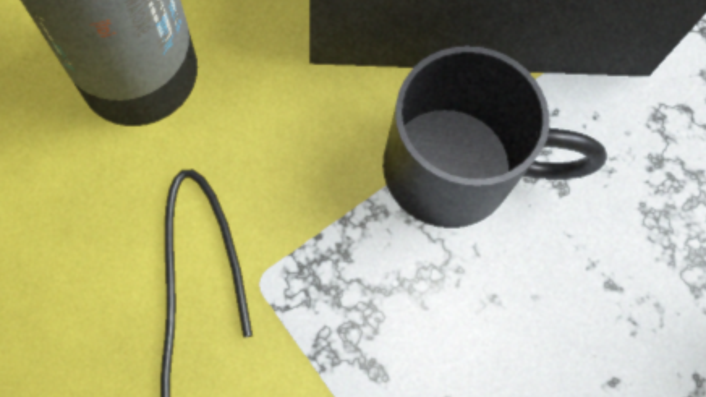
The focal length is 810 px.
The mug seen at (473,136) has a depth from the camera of 0.481 m.
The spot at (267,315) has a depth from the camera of 0.449 m.
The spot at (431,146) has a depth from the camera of 0.478 m.
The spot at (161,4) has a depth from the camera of 0.384 m.
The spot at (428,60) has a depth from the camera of 0.411 m.
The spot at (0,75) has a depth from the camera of 0.484 m.
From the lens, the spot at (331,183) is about 0.474 m away.
